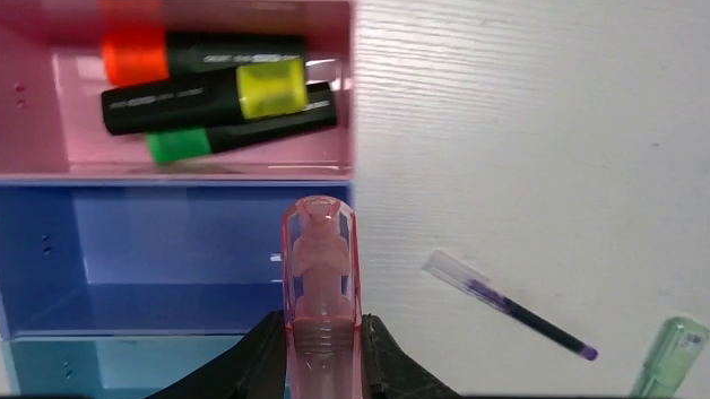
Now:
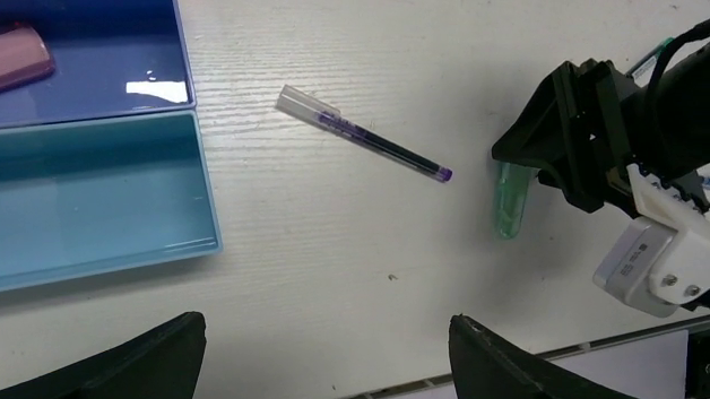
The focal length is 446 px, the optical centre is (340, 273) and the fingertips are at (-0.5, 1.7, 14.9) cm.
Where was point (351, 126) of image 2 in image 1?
[499, 298]
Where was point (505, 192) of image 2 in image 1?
[654, 380]
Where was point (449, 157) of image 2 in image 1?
[597, 338]
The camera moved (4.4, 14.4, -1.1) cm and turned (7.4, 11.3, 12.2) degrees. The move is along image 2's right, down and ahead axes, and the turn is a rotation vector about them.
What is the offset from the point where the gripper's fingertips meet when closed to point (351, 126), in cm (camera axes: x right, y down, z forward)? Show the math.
In image 1: (499, 298)
Lens distortion: small
With the camera's turn undone = (499, 298) rotated by (-7.4, -11.3, -12.2) degrees = (414, 330)
Parallax in y = 330 - 126 = 204 px
Pixels from centre = 330 - 273 = 57 px
Depth = (focal length * move down - pixels from centre * move ahead) / parallax = (446 * 14.4 - 57 * (-1.1)) / 204 = (6422.4 - (-62.7)) / 204 = 6485.1 / 204 = 31.8 cm
Right of the camera = (x - centre x) * depth / focal length = (351 - 340) * 31.8 / 446 = 0.8 cm
Down from the camera = (y - centre y) * depth / focal length = (126 - 273) * 31.8 / 446 = -10.5 cm
From the fingertips = (right, down, depth) - fingertips = (0.8, -10.5, 31.8) - (-0.5, 1.7, 14.9) = (1.3, -12.2, 16.9) cm
Between the fingers? no
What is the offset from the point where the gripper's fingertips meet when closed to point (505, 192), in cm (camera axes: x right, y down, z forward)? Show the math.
In image 1: (654, 380)
Lens distortion: small
With the camera's turn undone = (654, 380) rotated by (-7.4, -11.3, -12.2) degrees = (563, 372)
Parallax in y = 372 - 192 = 180 px
Pixels from centre = 372 - 273 = 99 px
Depth = (focal length * move down - pixels from centre * move ahead) / parallax = (446 * 14.4 - 99 * (-1.1)) / 180 = (6422.4 - (-108.9)) / 180 = 6531.3 / 180 = 36.3 cm
Right of the camera = (x - centre x) * depth / focal length = (505 - 340) * 36.3 / 446 = 13.4 cm
Down from the camera = (y - centre y) * depth / focal length = (192 - 273) * 36.3 / 446 = -6.6 cm
From the fingertips = (right, down, depth) - fingertips = (13.4, -6.6, 36.3) - (-0.5, 1.7, 14.9) = (13.9, -8.3, 21.4) cm
Between the fingers? no
